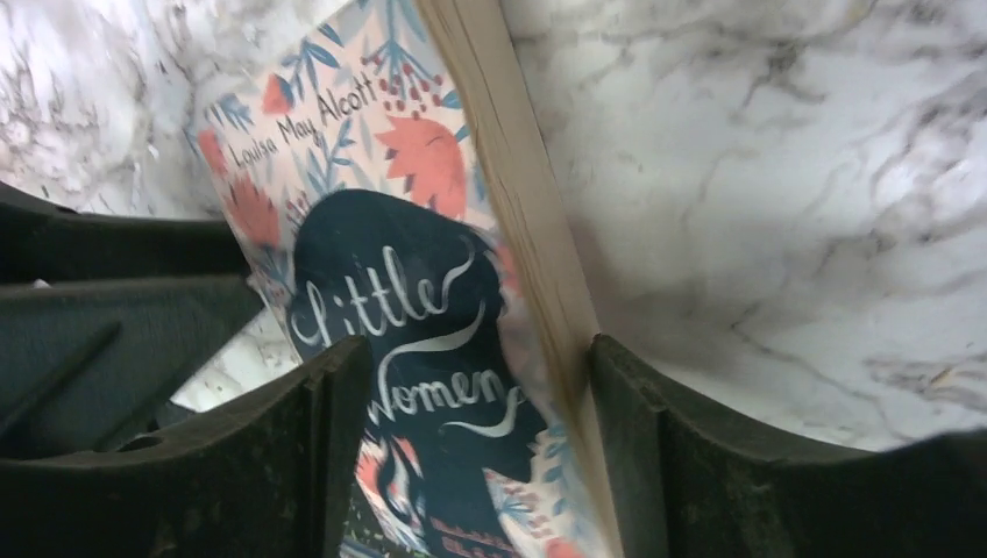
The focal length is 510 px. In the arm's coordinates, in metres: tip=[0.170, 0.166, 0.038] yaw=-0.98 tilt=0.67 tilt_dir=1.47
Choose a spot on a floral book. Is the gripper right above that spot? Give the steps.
Floral book: pixel (340, 144)
Going straight down, the gripper lands at: (478, 346)
Gap right in the image ≈ -0.045 m
Gap up in the image ≈ 0.054 m
Image right, in the arm's axes = (cos(yaw), sin(yaw)) = (cos(-0.98), sin(-0.98)) = (0.557, -0.830)
Image up, in the arm's axes = (-sin(yaw), cos(yaw)) = (0.830, 0.557)
Move = gap right × image right + gap up × image up = -0.045 × (0.557, -0.830) + 0.054 × (0.830, 0.557) = (0.020, 0.067) m
Goal = tip + move = (0.170, 0.166) + (0.020, 0.067) = (0.190, 0.233) m
Distance to move = √(0.020² + 0.067²) = 0.070 m
Lined up (within 0.02 m)? 0.070 ≥ 0.02, so no
